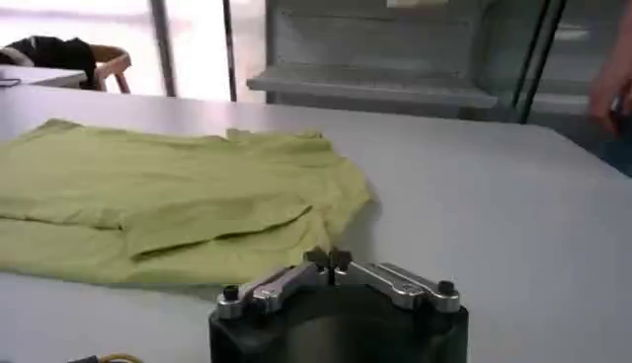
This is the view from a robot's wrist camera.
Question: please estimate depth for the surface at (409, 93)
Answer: 115.4 centimeters

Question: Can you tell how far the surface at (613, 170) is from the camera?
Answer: 47.2 centimeters

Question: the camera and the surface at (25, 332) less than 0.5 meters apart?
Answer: Yes

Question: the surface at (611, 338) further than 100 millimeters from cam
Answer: Yes

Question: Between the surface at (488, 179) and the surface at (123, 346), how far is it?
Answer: 42.6 centimeters

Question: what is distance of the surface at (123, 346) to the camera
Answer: 20.0 centimeters

